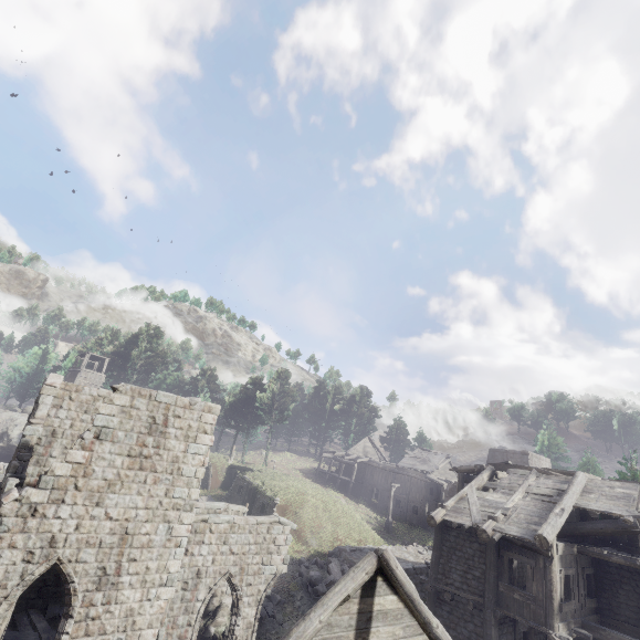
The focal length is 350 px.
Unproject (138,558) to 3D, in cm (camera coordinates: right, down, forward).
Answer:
(-642, 855, 1226)

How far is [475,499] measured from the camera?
17.3 m

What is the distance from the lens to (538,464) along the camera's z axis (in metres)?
36.6

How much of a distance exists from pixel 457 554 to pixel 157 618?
1261 cm

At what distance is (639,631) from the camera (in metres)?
13.8

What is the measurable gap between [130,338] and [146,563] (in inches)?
1935

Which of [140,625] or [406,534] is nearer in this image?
[140,625]

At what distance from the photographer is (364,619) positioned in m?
8.89

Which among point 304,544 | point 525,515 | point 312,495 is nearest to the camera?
point 525,515

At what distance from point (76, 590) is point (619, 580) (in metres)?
21.3

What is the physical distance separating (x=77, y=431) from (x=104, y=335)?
4920cm

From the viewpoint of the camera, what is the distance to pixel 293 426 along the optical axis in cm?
7100

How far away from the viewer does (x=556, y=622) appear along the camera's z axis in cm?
1250

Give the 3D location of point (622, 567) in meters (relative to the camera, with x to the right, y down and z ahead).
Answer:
(13.22, 10.93, 14.94)

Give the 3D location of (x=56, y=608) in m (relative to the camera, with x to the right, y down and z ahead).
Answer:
(-11.08, 12.27, 14.53)

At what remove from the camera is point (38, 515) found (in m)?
10.8

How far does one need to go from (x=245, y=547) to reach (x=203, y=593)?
2276 mm

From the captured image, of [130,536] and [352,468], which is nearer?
[130,536]

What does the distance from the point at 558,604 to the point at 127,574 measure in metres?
15.9

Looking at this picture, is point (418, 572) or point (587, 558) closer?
point (587, 558)

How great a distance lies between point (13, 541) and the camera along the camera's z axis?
1039 cm

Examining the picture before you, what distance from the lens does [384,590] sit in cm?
943

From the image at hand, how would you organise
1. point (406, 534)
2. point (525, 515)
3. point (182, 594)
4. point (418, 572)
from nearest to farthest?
point (182, 594)
point (525, 515)
point (418, 572)
point (406, 534)
